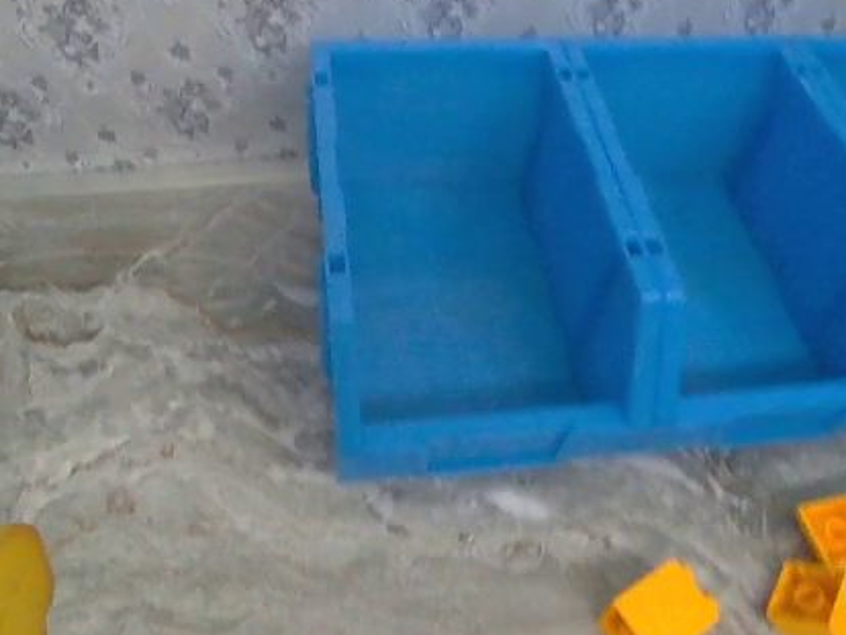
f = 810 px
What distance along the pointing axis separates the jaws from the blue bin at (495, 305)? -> About 14.4 inches, forward only.
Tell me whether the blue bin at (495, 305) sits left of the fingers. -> nope
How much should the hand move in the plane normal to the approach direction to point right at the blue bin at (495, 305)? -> You'd move 1.2 inches right and 6.4 inches down.
